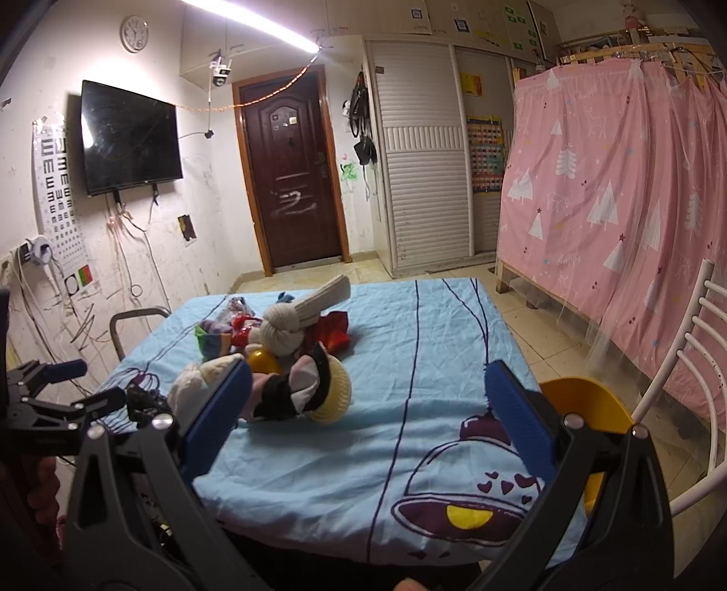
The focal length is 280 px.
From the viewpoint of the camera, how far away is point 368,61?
1610 millimetres

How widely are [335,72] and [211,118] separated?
1.262 m

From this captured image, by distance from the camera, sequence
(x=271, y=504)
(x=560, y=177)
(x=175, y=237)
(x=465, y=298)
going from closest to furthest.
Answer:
(x=271, y=504)
(x=465, y=298)
(x=560, y=177)
(x=175, y=237)

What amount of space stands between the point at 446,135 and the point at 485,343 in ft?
6.963

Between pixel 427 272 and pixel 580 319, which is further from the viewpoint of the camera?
pixel 427 272

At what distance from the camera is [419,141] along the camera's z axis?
192.7cm

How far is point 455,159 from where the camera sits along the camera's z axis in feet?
6.625

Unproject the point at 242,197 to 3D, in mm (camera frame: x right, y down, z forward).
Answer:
(-1225, -869, 2431)

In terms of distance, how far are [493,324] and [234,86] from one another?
292.6 centimetres

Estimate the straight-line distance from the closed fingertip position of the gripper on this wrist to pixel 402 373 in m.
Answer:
0.161

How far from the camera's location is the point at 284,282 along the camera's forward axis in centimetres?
255.6

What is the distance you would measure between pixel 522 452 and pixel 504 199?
1894 millimetres

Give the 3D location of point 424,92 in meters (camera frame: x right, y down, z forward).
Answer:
(0.435, -1.516, 1.771)

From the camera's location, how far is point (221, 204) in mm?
2394

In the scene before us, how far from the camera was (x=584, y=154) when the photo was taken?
98.4 cm

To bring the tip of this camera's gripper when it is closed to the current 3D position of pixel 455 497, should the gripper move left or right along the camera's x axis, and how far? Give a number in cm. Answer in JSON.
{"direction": "right", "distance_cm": 5.9}

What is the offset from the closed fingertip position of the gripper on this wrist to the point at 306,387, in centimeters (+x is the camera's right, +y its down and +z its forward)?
(-5.0, 4.4, 8.0)

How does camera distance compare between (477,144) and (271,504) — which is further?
(477,144)

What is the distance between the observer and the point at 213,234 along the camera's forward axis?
217.5cm

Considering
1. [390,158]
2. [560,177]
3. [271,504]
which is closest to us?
[271,504]

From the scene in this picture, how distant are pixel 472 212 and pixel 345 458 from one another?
2337 millimetres

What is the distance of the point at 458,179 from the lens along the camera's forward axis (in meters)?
2.088

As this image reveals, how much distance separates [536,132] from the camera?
1.265 meters

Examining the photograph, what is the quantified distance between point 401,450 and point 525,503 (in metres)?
0.107

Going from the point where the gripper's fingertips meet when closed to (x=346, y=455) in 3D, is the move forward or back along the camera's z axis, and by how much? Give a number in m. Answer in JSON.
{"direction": "forward", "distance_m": 0.062}

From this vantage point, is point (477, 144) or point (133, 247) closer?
point (133, 247)

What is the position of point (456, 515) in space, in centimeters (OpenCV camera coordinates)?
(5.8, 15.1, 13.2)
